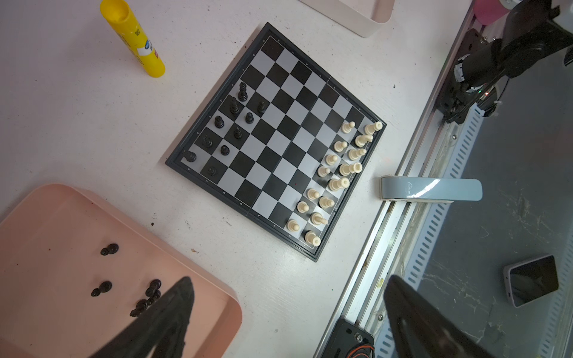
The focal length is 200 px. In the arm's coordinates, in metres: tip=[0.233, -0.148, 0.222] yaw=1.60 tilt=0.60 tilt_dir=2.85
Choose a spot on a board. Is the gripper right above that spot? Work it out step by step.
Board: at (263, 177)
Going straight down, the gripper lands at: (255, 227)
Offset right in the picture ≈ 0.009 m
Offset up in the picture ≈ 0.070 m
Picture right, in the arm's axes = (cos(yaw), sin(yaw)) = (cos(1.60), sin(1.60)) = (-0.029, 1.000)
Picture up, in the arm's axes = (-sin(yaw), cos(yaw)) = (-1.000, -0.029)
Move = offset right × picture right + offset up × picture up = 0.009 × (-0.029, 1.000) + 0.070 × (-1.000, -0.029) = (-0.070, 0.007) m
New position = tip + move = (0.233, -0.148) + (-0.070, 0.007) = (0.163, -0.141) m
Distance to move = √((-0.070)² + 0.007²) = 0.070 m
Lined up (within 0.02 m)? 0.070 ≥ 0.02, so no
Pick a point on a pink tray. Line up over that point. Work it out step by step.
Pink tray: at (62, 224)
Going straight down, the gripper lands at: (255, 227)
Offset right in the picture ≈ -0.235 m
Offset up in the picture ≈ 0.012 m
Picture right, in the arm's axes = (cos(yaw), sin(yaw)) = (cos(1.60), sin(1.60)) = (-0.029, 1.000)
Picture up, in the arm's axes = (-sin(yaw), cos(yaw)) = (-1.000, -0.029)
Move = offset right × picture right + offset up × picture up = -0.235 × (-0.029, 1.000) + 0.012 × (-1.000, -0.029) = (-0.005, -0.235) m
New position = tip + move = (0.233, -0.148) + (-0.005, -0.235) = (0.228, -0.383) m
Distance to move = √((-0.005)² + (-0.235)²) = 0.235 m
Lined up before the move (within 0.02 m)? 0.235 ≥ 0.02, so no
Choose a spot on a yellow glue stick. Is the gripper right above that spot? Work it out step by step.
Yellow glue stick: at (116, 11)
Going straight down, the gripper lands at: (255, 227)
Offset right in the picture ≈ -0.145 m
Offset up in the picture ≈ 0.211 m
Picture right, in the arm's axes = (cos(yaw), sin(yaw)) = (cos(1.60), sin(1.60)) = (-0.029, 1.000)
Picture up, in the arm's axes = (-sin(yaw), cos(yaw)) = (-1.000, -0.029)
Move = offset right × picture right + offset up × picture up = -0.145 × (-0.029, 1.000) + 0.211 × (-1.000, -0.029) = (-0.207, -0.151) m
New position = tip + move = (0.233, -0.148) + (-0.207, -0.151) = (0.026, -0.299) m
Distance to move = √((-0.207)² + (-0.151)²) = 0.256 m
Lined up (within 0.02 m)? 0.256 ≥ 0.02, so no
